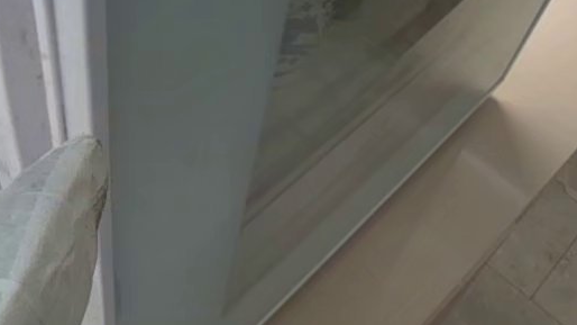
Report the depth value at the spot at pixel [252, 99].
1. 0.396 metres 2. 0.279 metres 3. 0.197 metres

3. 0.197 metres

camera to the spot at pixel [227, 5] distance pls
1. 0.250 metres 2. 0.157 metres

2. 0.157 metres

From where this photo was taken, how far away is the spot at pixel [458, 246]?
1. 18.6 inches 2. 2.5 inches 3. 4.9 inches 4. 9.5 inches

1. 18.6 inches

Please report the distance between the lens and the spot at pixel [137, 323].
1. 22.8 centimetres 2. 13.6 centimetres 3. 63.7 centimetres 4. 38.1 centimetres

1. 22.8 centimetres

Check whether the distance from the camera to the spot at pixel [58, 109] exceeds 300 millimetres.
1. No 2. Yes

1. No

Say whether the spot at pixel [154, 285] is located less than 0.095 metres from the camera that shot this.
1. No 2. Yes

1. No

